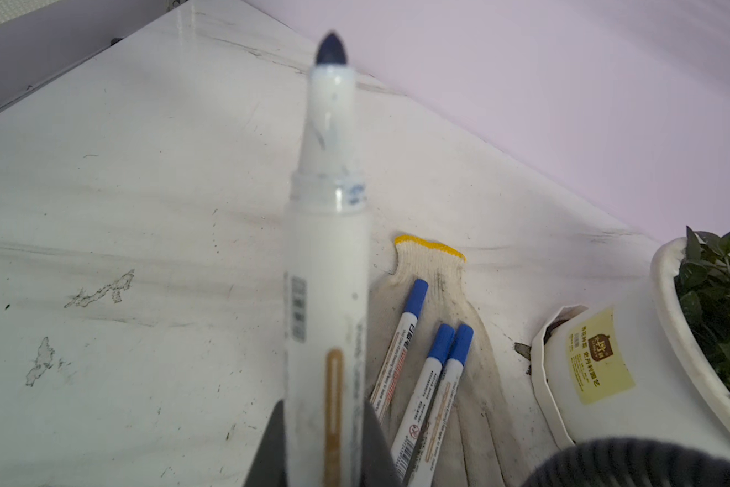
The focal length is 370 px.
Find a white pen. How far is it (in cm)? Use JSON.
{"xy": [326, 218], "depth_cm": 5.1}
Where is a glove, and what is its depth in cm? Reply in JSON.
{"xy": [481, 471], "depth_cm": 28.1}
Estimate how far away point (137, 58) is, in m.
0.412
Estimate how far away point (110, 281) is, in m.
0.280
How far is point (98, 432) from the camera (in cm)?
23.0
